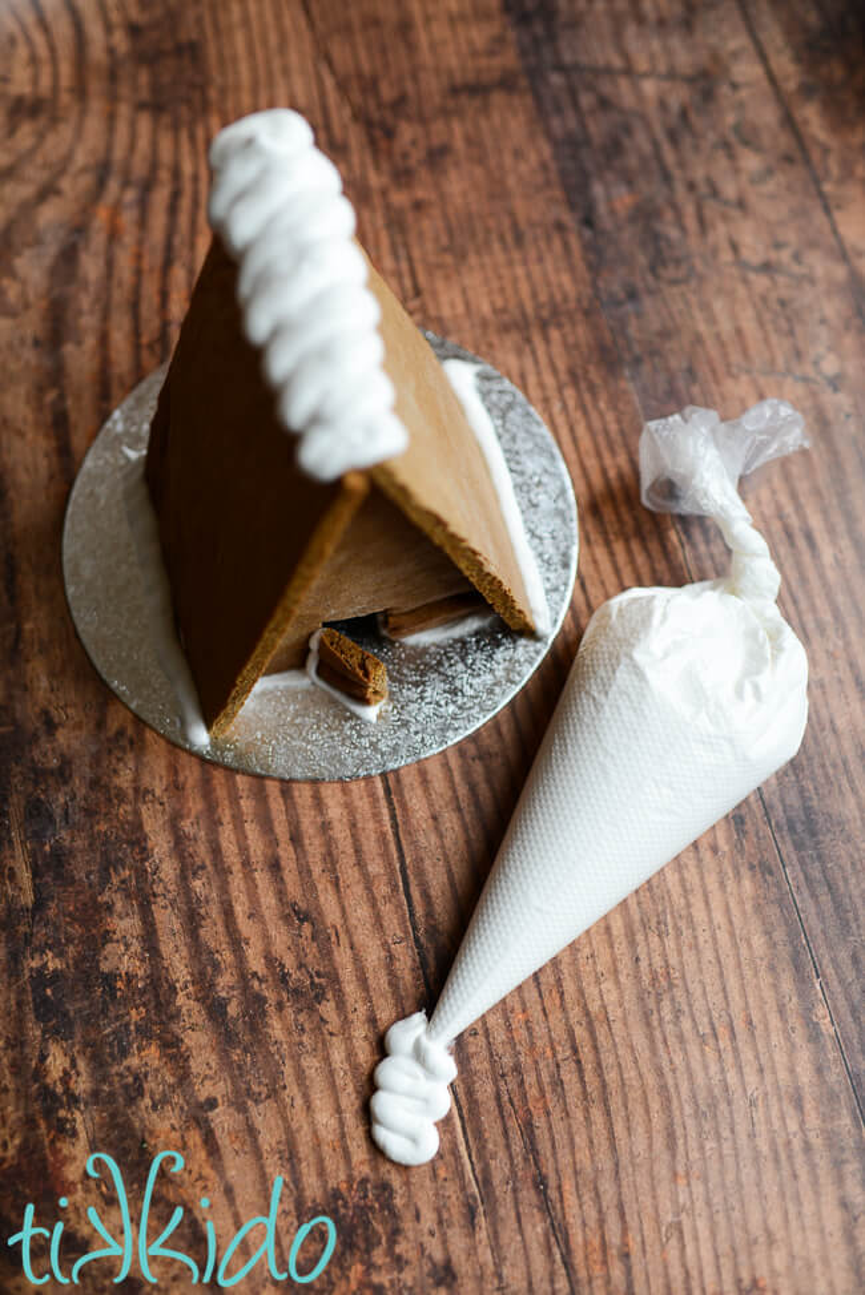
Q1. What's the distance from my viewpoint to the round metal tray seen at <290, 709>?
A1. Approximately 54.2 cm

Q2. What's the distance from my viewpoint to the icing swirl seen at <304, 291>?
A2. Approximately 42.8 cm

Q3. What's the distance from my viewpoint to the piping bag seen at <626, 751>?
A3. Approximately 51.4 cm

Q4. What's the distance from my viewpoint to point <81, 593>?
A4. Approximately 55.6 cm

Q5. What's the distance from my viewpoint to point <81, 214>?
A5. Approximately 61.0 cm

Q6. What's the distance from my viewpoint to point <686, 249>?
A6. Approximately 62.2 cm

